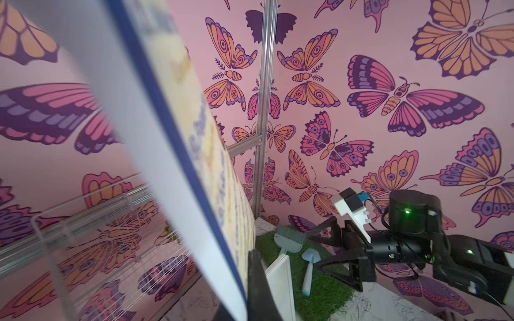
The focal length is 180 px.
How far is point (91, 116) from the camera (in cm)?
33.4
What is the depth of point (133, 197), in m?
0.393
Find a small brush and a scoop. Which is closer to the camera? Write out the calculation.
Small brush: pixel (290, 239), depth ≈ 77.7 cm
Scoop: pixel (311, 255), depth ≈ 70.0 cm
Depths: 70.0 < 77.7
Closer to the camera: scoop
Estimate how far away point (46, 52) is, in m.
0.273
